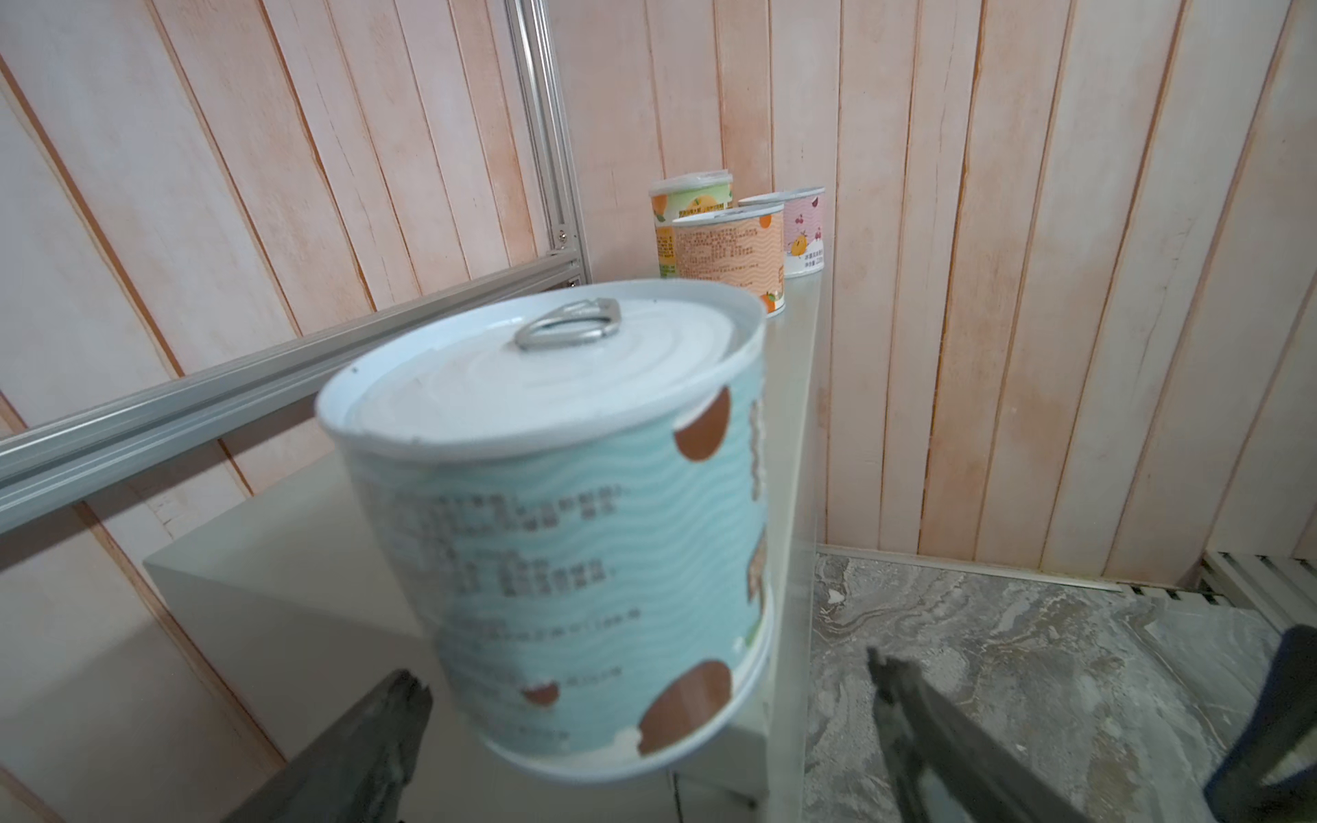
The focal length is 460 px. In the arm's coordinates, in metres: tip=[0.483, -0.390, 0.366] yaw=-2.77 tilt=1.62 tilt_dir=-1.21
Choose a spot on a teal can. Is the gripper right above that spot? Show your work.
Teal can: pixel (556, 513)
Where the gripper would land: (659, 763)
Error right in the image ≈ -0.001 m
Error up in the image ≈ -0.018 m (as if seen from straight overhead; perspective puts the point's pixel above the landing spot)
Image right, in the arm's axes = (cos(yaw), sin(yaw)) = (cos(-2.77), sin(-2.77)) = (-0.932, -0.363)
Image up, in the arm's axes = (-sin(yaw), cos(yaw)) = (0.363, -0.932)
Move = error right * image right + error up * image up = -0.001 * (-0.932, -0.363) + (-0.018) * (0.363, -0.932) = (-0.006, 0.017) m
Target = tip + move = (0.483, -0.390) + (-0.006, 0.017) = (0.477, -0.373) m
Length of the move = sqrt((-0.006)^2 + 0.017^2) = 0.018 m
Lined up (within 0.02 m)? 0.018 < 0.02, so yes
